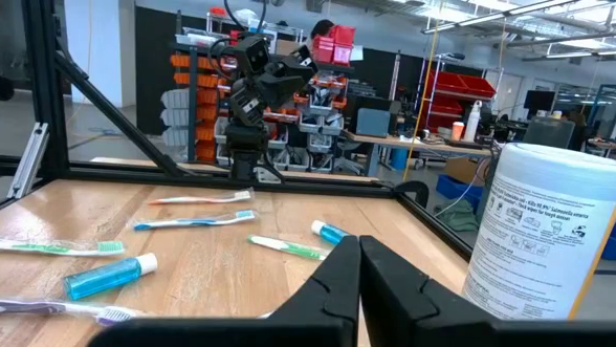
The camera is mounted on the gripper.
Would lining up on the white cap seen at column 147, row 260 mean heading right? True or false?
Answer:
false
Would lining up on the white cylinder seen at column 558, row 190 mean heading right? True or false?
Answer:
true
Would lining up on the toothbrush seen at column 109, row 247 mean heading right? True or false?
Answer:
false
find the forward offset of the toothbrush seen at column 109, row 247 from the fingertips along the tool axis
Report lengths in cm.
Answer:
28.2 cm
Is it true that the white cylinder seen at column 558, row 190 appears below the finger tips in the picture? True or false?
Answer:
false
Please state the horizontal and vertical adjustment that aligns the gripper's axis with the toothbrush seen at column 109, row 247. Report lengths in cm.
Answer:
left 28.6 cm; down 16.4 cm
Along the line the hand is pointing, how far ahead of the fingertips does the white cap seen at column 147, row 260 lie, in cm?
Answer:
25.1 cm
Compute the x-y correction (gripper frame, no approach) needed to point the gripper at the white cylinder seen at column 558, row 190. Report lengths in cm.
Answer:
right 18.9 cm; down 4.5 cm
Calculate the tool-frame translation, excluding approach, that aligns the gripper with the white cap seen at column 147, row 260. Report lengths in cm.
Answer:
left 22.1 cm; down 16.2 cm
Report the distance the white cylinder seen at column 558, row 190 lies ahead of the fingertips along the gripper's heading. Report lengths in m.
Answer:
0.174 m
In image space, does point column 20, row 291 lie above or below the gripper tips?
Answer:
below
